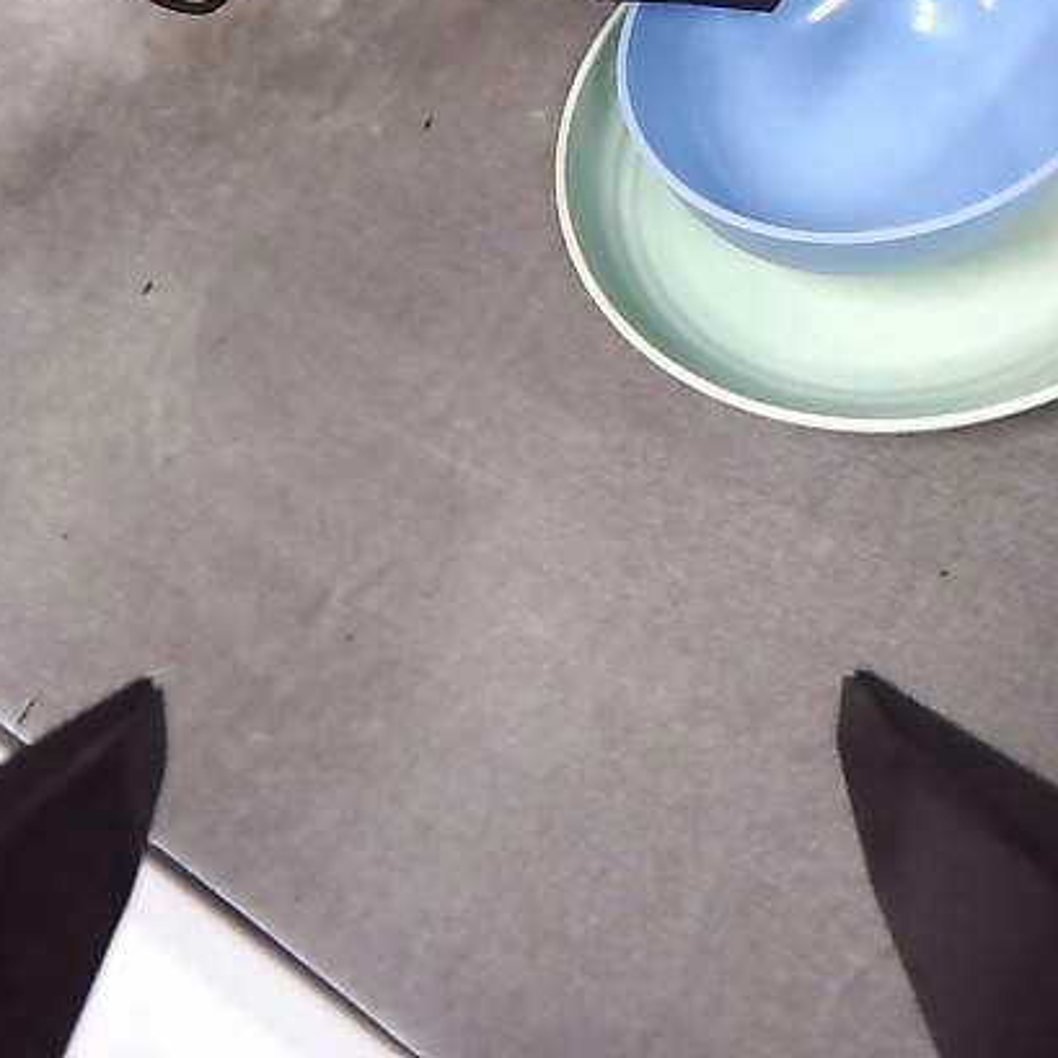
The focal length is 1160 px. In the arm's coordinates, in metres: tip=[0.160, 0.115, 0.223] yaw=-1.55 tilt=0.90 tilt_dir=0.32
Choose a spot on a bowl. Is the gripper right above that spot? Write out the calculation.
Bowl: pixel (893, 40)
Going straight down, the gripper lands at: (779, 903)
Gap right in the picture ≈ 0.065 m
Gap up in the picture ≈ 0.260 m
Picture right, in the arm's axes = (cos(yaw), sin(yaw)) = (cos(-1.55), sin(-1.55)) = (0.021, -1.000)
Picture up, in the arm's axes = (-sin(yaw), cos(yaw)) = (1.000, 0.021)
Move = gap right × picture right + gap up × picture up = 0.065 × (0.021, -1.000) + 0.260 × (1.000, 0.021) = (0.261, -0.060) m
Target = tip + move = (0.160, 0.115) + (0.261, -0.060) = (0.421, 0.055) m
Distance to move = √(0.261² + (-0.060)²) = 0.268 m
Lined up (within 0.02 m)? 0.268 ≥ 0.02, so no
